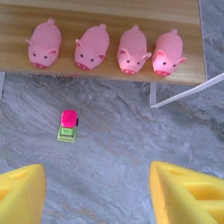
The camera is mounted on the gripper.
The arm's lateral step to align the jaws with the pink-topped green truck located at (67, 126) is 4.6 centimeters to the left.
The forward offset of the pink-topped green truck located at (67, 126) from the gripper's fingertips along the approach axis is 22.3 centimeters.
